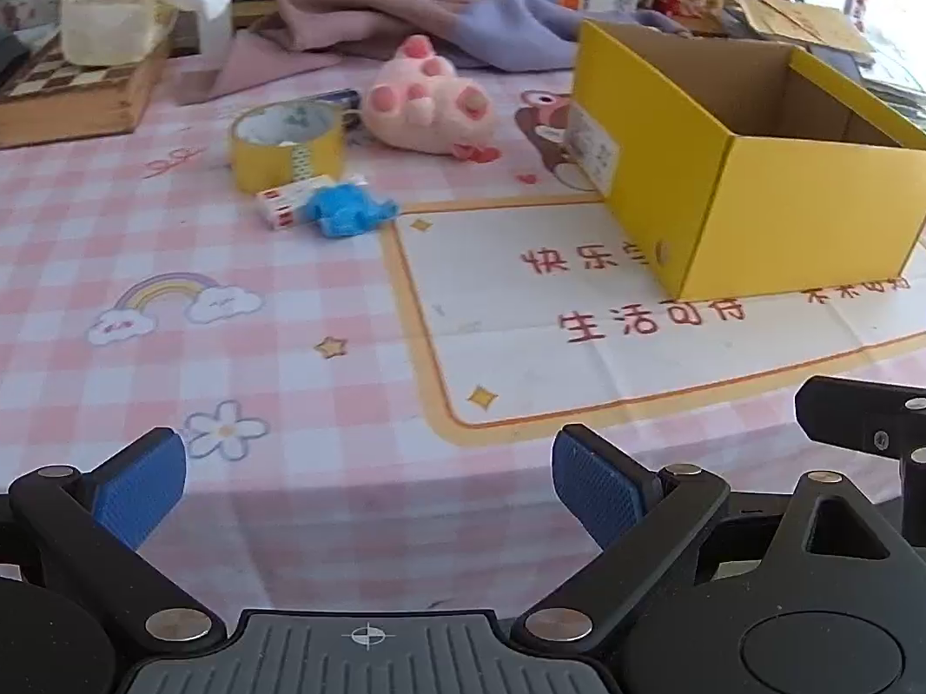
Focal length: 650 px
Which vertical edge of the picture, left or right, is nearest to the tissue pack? Left.
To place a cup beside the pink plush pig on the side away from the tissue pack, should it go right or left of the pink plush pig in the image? Right.
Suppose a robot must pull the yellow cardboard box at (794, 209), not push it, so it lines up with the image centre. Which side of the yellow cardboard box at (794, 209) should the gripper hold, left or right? Left.
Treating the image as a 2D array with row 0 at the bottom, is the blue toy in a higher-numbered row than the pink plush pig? No.
